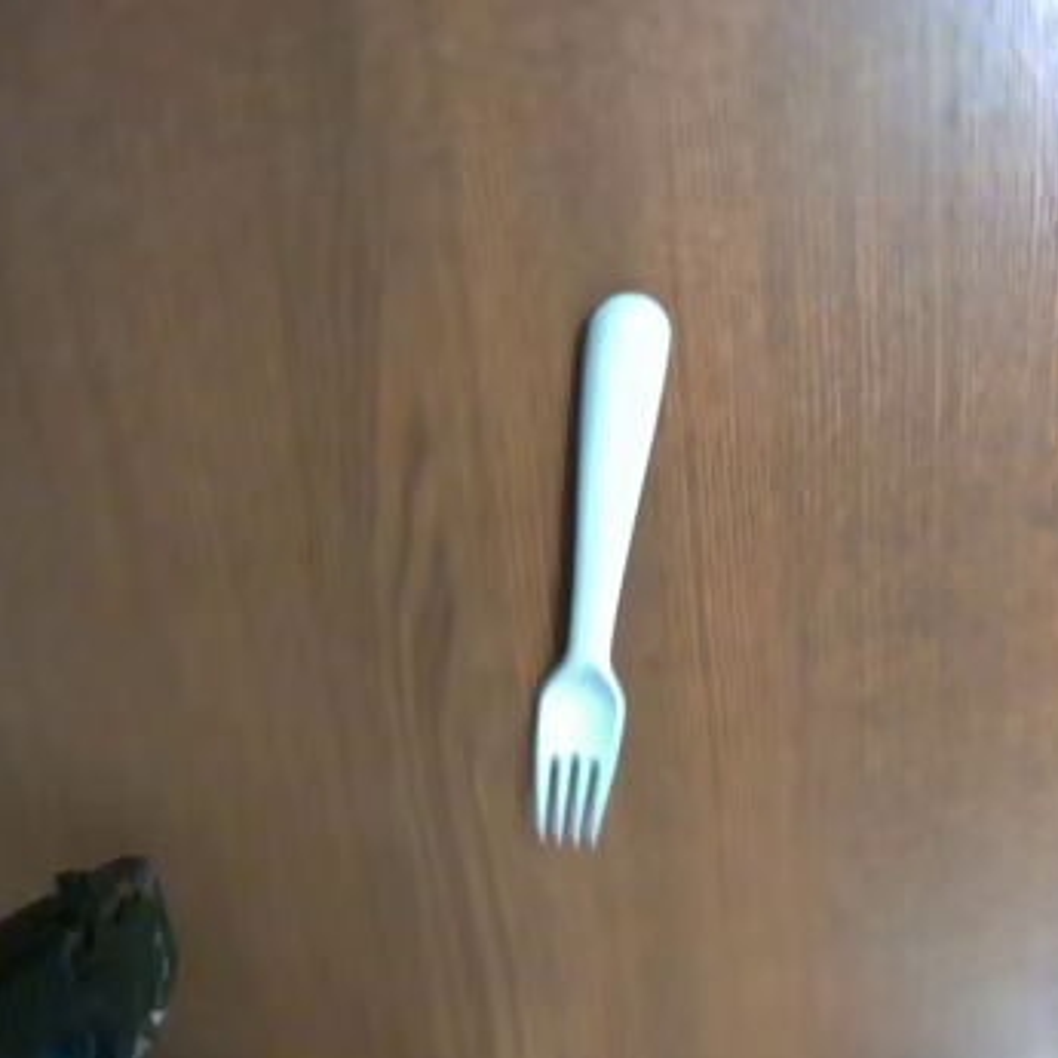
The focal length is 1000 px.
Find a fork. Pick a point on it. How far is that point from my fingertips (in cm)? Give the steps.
Where the fingertips would meet: pixel (648, 914), depth ~ 9.5 cm
Fork: pixel (630, 338), depth ~ 26.9 cm
Forward = object depth - fingertip depth = 26.9 - 9.5 = 17.4 cm
Right of the fingertips ~ -0.5 cm
Down from the fingertips ~ -9.1 cm
Total distance = sqrt(forward**2 + right**2 + down**2) = sqrt(17.4**2 + (-0.5)**2 + (-9.1)**2) = 19.6 cm
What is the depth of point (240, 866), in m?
0.315
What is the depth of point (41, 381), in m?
0.277
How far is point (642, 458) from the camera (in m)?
0.276
